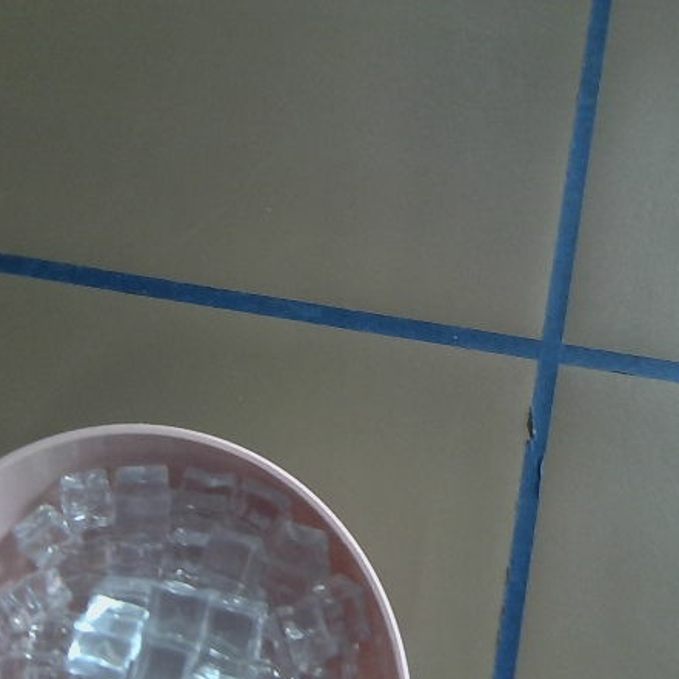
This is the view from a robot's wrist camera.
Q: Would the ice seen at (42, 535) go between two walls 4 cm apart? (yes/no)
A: Yes.
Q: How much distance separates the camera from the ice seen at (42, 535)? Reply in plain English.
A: Depth: 30.4 cm.
